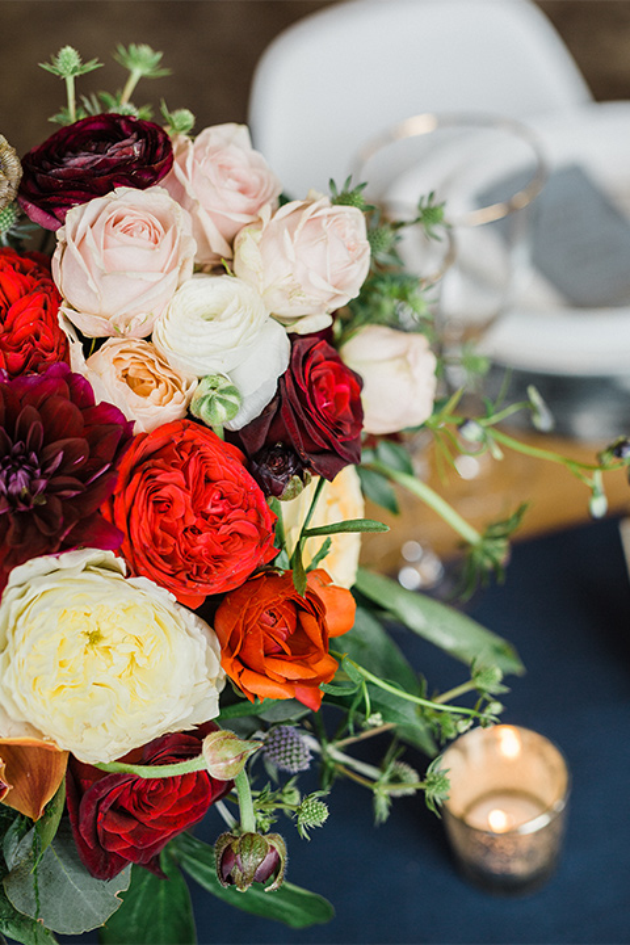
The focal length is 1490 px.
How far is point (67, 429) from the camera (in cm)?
41.2
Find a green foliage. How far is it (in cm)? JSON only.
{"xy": [439, 624], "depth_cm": 60.6}
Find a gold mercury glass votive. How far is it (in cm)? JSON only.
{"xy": [505, 806], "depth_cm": 62.2}
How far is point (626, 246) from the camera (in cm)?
81.9
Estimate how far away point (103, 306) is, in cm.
44.1
